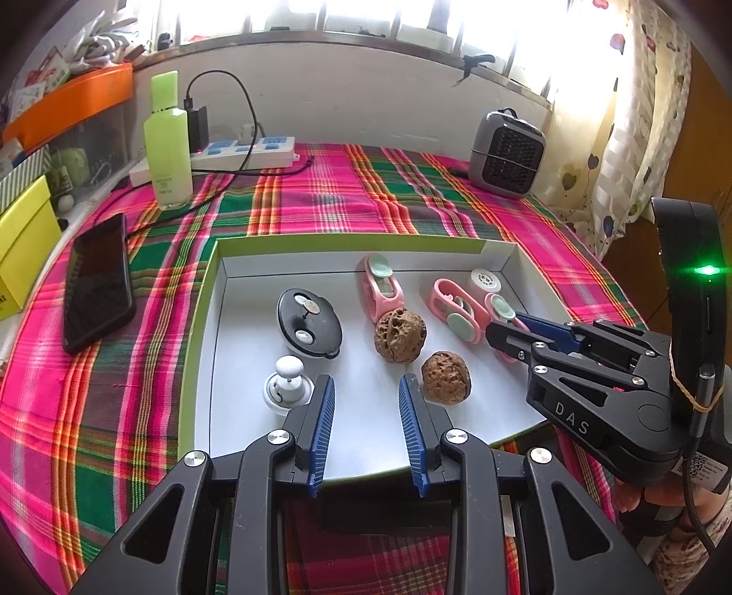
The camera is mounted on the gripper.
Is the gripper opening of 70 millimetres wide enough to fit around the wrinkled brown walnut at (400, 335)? yes
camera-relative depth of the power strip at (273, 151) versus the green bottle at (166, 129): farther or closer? farther
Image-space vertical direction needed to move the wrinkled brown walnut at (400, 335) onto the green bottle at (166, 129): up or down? up
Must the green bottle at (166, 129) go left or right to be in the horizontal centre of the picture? right
